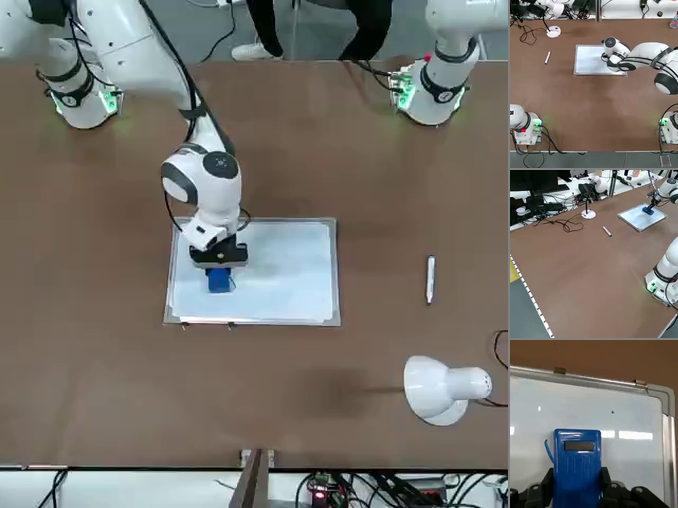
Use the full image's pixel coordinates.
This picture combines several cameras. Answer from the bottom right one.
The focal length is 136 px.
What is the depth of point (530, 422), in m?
0.170
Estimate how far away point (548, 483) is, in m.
0.116
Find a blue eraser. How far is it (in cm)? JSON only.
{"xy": [577, 458], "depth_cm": 13.6}
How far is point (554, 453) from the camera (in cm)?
13.5
